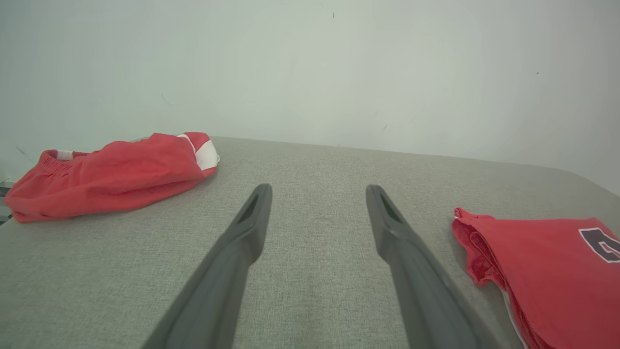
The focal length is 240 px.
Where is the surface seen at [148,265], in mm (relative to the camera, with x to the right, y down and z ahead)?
(-142, 87, 207)

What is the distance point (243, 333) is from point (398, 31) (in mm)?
628

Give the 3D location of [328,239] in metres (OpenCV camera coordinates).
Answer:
(0.021, 0.074, 0.245)

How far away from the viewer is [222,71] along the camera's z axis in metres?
0.563

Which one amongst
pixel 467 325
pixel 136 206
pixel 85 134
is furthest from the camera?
pixel 85 134

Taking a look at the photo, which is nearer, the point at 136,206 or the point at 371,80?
the point at 136,206

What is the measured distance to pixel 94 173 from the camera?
0.804 feet

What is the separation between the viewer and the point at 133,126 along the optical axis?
61.5 centimetres

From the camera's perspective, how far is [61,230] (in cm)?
23.2

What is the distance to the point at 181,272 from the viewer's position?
0.204 meters

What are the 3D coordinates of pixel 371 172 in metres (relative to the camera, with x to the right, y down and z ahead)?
(0.100, 0.007, 0.375)

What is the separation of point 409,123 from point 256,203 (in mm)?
643

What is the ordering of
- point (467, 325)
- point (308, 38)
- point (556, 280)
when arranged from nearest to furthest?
point (467, 325) → point (556, 280) → point (308, 38)

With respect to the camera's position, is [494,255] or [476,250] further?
[476,250]

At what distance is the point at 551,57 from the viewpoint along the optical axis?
57.3cm

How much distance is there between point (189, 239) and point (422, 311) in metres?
0.228

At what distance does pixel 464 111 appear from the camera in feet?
2.082

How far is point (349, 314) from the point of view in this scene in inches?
7.38

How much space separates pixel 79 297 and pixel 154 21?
1.855 feet

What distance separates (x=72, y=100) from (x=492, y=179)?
96.7 centimetres

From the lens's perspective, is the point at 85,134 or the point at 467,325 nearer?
the point at 467,325

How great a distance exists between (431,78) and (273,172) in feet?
1.630

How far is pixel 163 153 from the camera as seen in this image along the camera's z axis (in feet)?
0.824
